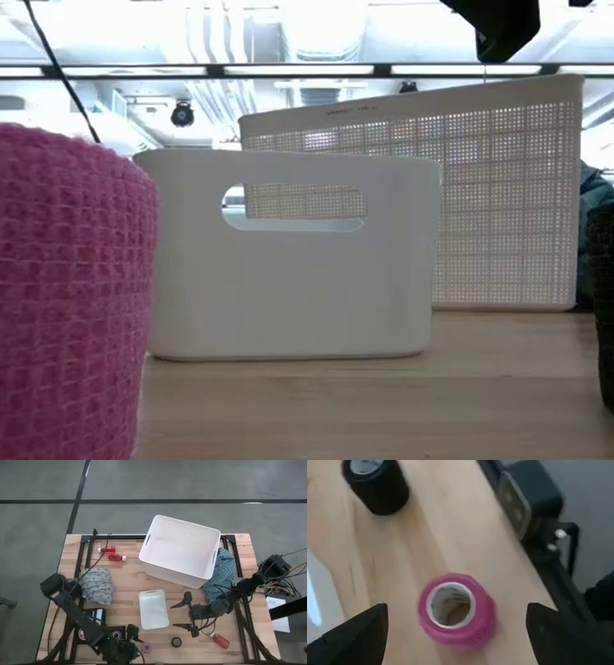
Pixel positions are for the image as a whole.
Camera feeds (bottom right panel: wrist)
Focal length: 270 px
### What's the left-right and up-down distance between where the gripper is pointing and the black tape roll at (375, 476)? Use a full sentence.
The sideways and vertical offset from the gripper's axis to the black tape roll at (375, 476) is 5.9 cm to the left and 4.8 cm up.

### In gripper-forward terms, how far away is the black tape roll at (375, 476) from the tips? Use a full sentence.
The forward offset of the black tape roll at (375, 476) from the gripper's fingertips along the gripper's pointing direction is 13.9 cm.

